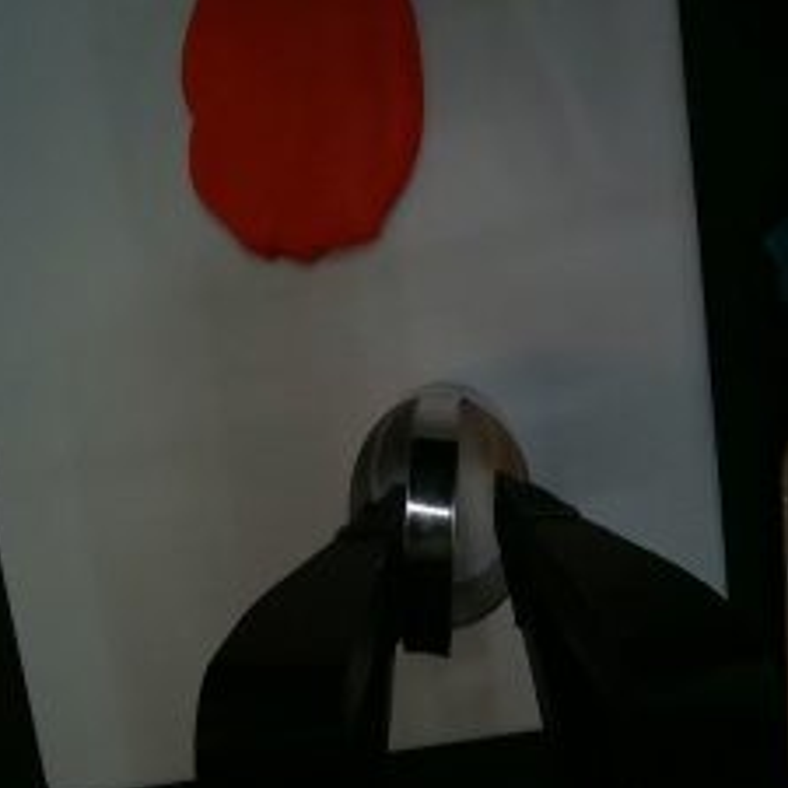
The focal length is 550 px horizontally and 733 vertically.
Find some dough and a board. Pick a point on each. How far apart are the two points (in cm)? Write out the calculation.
Dough: at (299, 127), depth ≈ 18.3 cm
Board: at (117, 415), depth ≈ 20.5 cm
Gap in the image plane ≈ 10.3 cm
Depth gap = 20.5 - 18.3 = 2.2 cm
Distance = √(gap in the image plane² + depth gap²) = √(10.3² + 2.2²) = 10.5 cm
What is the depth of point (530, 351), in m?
0.189
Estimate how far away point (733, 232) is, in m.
0.179
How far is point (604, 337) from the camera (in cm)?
18.7
